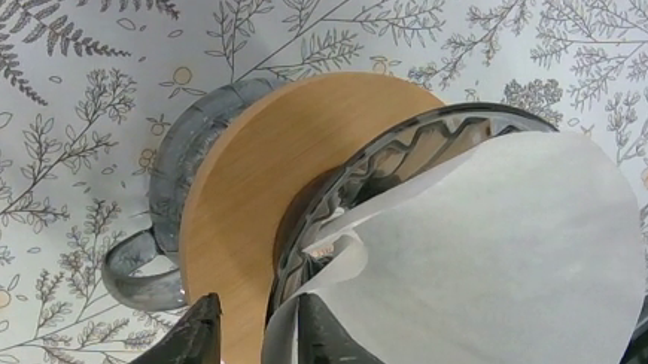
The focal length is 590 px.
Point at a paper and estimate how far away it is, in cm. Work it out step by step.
Pixel: (489, 281)
Endpoints: (397, 186), (623, 351)
Size in pixels = sqrt((623 - 397)^2 + (351 - 186)^2) = 280 px
Real size: about 7.9 cm
Depth = focal length * real size / size in pixels = 590 * 7.9 / 280 = 16.6 cm
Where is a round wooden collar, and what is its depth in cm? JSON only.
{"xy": [301, 132], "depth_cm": 19.1}
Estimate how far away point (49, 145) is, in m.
0.262
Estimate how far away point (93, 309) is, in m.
0.289
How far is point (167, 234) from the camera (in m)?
0.293
